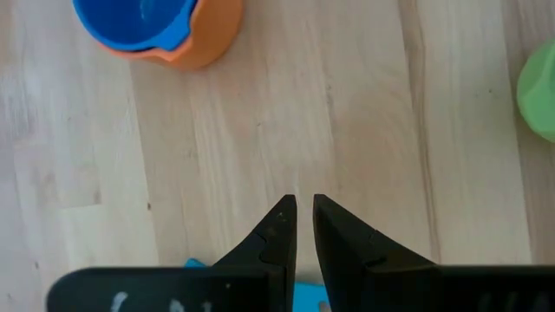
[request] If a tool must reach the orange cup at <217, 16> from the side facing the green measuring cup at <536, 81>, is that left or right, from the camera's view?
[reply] right
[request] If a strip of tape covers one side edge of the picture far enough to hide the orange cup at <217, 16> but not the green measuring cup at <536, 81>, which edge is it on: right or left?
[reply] left
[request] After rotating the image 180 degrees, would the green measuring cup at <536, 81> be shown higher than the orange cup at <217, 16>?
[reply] yes
